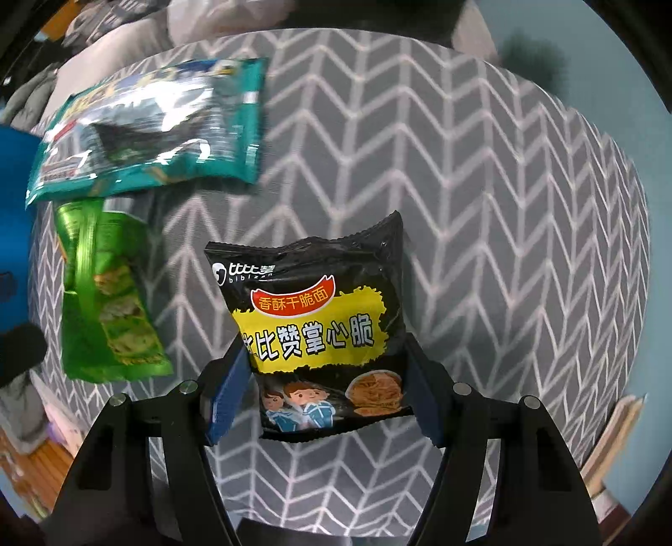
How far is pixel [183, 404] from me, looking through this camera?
Roughly 6.6 centimeters.

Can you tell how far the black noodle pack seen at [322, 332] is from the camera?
Depth: 9.7 centimeters.

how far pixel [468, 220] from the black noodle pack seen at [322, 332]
8.9 centimeters or so.

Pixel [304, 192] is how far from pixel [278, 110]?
Close to 5.1 centimeters.

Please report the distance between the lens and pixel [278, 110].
I'd estimate 11.9 centimeters.

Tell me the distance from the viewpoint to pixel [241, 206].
About 12.4 centimeters from the camera.

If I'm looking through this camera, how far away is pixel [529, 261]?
11.2 centimeters or so.

